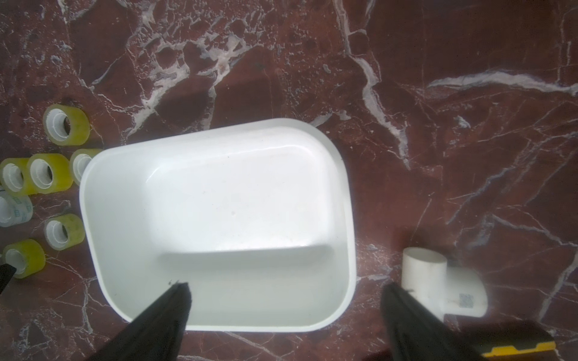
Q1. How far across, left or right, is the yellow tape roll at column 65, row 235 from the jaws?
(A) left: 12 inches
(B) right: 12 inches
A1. A

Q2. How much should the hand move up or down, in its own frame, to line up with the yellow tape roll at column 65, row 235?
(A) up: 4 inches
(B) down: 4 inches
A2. B

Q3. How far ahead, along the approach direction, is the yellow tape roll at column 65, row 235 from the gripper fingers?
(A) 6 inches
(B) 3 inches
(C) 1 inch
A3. A

